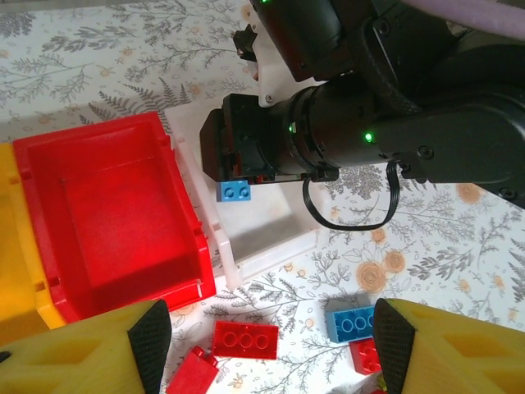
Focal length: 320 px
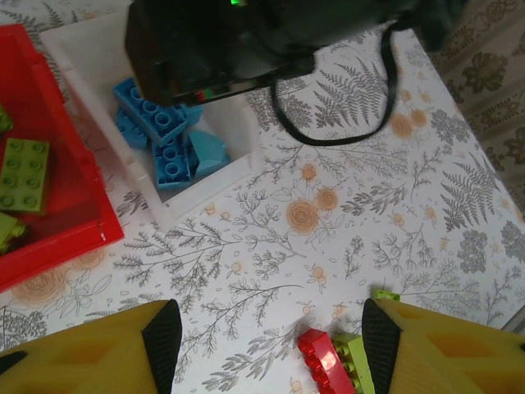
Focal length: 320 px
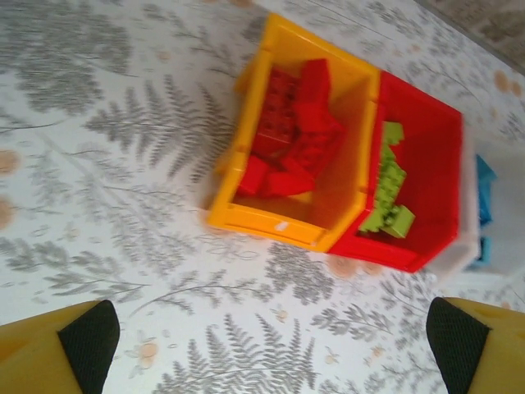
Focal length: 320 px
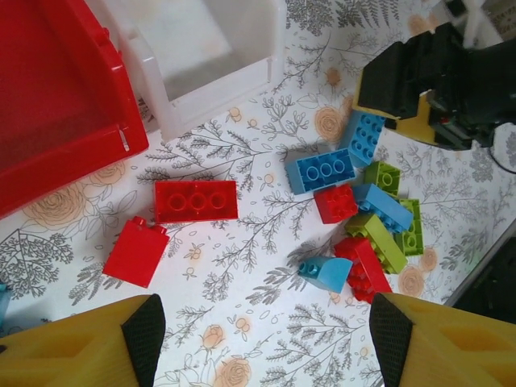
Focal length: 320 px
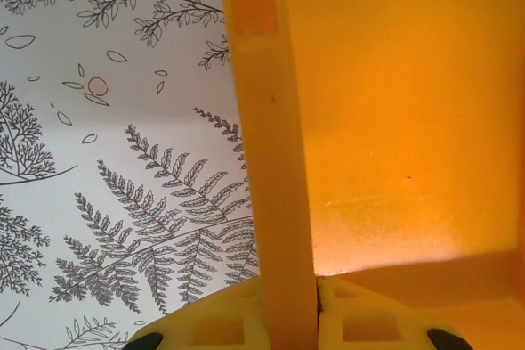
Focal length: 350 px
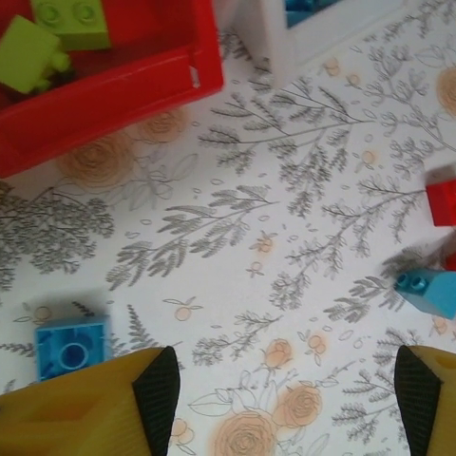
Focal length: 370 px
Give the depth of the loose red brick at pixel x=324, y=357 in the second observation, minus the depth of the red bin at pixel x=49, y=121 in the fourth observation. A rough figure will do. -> 3 inches
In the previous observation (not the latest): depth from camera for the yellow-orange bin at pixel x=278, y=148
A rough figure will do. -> 2 inches
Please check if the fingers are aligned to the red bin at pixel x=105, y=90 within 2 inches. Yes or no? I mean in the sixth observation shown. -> No
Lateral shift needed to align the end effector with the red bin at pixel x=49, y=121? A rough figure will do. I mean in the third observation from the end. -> Left: 6 inches
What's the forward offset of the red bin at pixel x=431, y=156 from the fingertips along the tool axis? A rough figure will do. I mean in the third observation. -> 11 inches
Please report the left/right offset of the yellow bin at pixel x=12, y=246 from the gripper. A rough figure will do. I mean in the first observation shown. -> Left: 10 inches
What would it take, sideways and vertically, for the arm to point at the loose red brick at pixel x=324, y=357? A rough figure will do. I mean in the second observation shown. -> Right: 2 inches, then down: 8 inches
